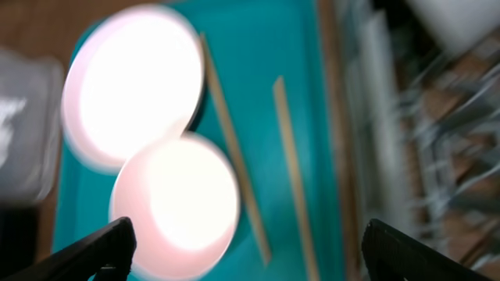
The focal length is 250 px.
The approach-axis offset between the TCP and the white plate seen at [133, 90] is 22.0 centimeters.
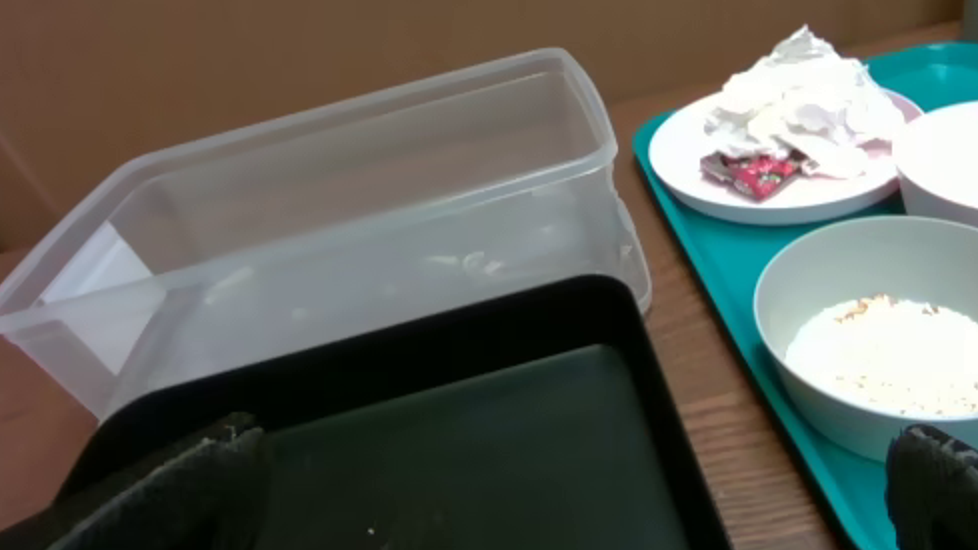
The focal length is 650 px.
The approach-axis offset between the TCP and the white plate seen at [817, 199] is 30.6 centimeters.
